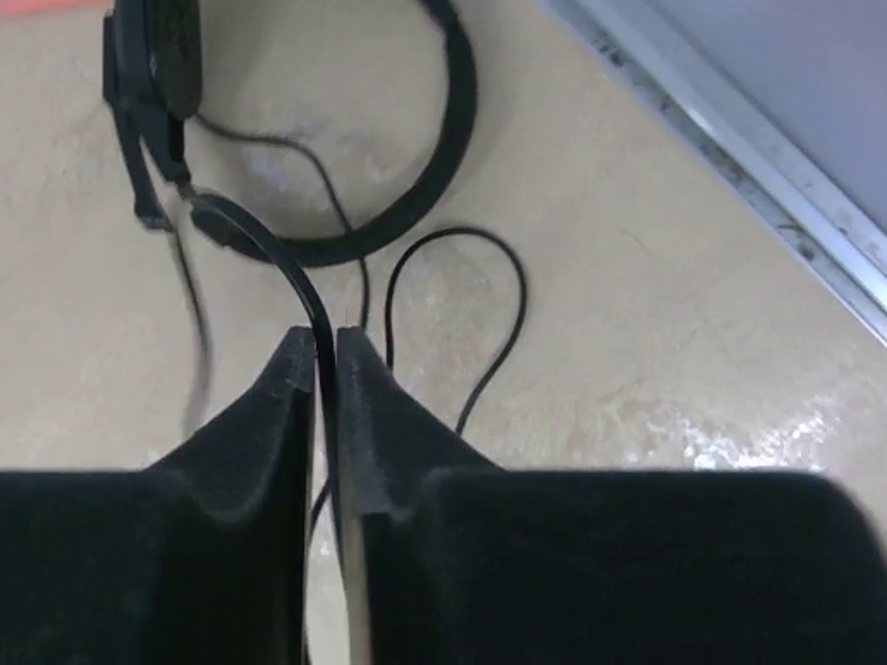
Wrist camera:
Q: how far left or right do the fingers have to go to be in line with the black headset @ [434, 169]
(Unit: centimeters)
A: 5 right
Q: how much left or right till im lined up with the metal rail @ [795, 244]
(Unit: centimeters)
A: 21 right
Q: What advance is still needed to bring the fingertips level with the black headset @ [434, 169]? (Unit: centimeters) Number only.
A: 17
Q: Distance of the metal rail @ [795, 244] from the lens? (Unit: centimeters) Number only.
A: 33
